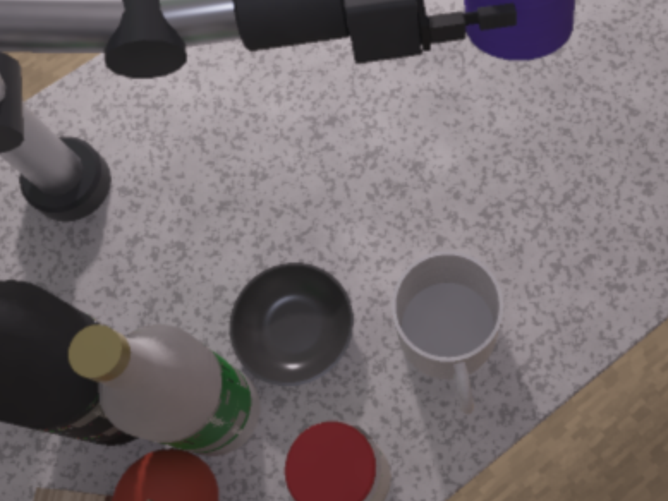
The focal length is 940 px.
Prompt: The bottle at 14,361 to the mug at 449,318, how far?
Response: 38cm.

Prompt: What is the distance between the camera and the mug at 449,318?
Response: 85cm.

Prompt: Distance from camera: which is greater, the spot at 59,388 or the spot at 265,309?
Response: The spot at 265,309.

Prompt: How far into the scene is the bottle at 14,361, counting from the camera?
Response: 61cm.

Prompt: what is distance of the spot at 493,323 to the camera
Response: 84cm.

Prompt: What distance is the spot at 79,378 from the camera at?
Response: 67cm.

